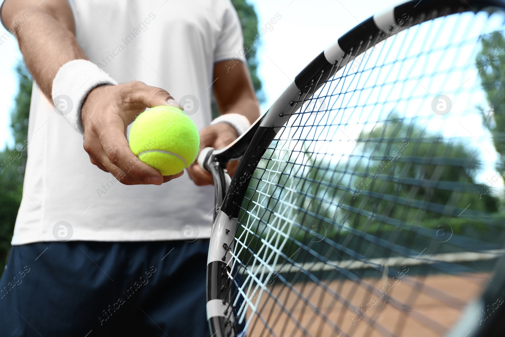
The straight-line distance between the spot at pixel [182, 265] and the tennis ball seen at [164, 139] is 19 centimeters.
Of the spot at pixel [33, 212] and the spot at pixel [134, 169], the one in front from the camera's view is the spot at pixel [134, 169].
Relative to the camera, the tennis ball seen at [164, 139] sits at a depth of 49 centimeters.
